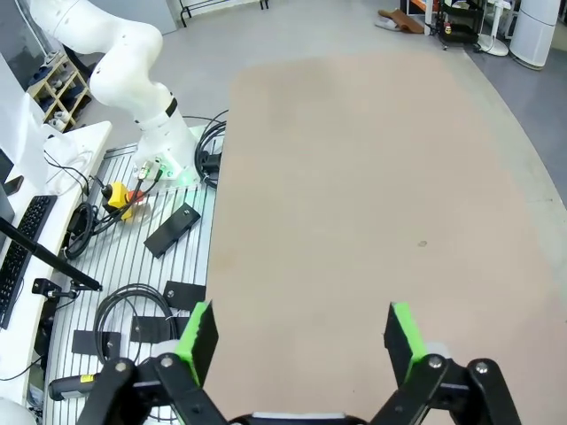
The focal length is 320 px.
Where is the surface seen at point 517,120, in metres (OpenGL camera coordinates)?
(1.644, 0.703, -1.710)

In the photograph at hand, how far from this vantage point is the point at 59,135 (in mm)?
893

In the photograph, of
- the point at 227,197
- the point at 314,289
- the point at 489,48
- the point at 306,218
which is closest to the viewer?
the point at 314,289

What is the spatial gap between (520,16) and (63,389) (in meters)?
3.583

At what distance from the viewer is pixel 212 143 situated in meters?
0.871

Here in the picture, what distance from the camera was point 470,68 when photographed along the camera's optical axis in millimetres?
2056

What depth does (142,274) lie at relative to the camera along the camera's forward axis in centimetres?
70.1

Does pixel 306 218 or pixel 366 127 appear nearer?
pixel 306 218

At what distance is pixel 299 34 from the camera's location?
260.1 centimetres

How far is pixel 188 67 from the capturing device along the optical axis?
258.1 centimetres

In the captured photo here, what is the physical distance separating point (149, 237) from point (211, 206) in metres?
0.175

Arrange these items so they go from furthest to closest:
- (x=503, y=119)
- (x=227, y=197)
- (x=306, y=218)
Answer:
(x=503, y=119) → (x=227, y=197) → (x=306, y=218)

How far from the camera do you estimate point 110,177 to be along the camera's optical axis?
89.8cm

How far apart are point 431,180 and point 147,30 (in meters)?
0.700

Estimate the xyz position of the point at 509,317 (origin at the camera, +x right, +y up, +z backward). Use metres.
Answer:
(0.349, -0.149, -0.384)

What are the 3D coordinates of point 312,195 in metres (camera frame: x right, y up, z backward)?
(0.051, 0.046, -0.562)

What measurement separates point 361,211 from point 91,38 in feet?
2.208

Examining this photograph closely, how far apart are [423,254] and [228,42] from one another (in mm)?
3007

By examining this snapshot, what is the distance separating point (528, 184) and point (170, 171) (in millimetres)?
1857

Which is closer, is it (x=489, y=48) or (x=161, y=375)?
(x=161, y=375)

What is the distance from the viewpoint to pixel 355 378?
15.37 inches

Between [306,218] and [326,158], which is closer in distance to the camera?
[306,218]

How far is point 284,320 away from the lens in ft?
1.484
